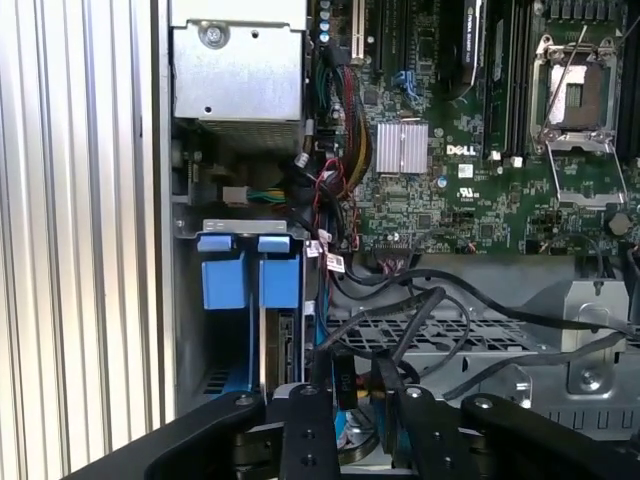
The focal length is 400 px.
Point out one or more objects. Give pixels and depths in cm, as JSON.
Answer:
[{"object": "power-supply box", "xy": [238, 75], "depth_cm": 19.5}]

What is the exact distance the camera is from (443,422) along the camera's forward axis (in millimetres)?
88

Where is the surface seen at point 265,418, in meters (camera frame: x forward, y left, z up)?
(0.097, 0.013, -0.043)

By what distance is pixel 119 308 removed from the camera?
352 mm

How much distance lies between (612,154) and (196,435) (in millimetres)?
423

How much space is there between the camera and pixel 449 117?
0.349 m

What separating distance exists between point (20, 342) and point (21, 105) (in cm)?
20.5

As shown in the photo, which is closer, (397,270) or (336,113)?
(336,113)

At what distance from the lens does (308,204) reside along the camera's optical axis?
294mm

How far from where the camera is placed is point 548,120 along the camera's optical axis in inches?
13.90

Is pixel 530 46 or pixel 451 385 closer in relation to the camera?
pixel 451 385

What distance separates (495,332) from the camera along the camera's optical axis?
0.329 meters

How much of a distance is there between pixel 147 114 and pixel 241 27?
186 mm

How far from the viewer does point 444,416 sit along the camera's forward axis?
0.090 metres

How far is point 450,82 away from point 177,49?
0.203 metres

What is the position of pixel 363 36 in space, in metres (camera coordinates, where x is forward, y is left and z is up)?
(0.327, -0.037, 0.173)

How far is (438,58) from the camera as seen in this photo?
34.4 centimetres
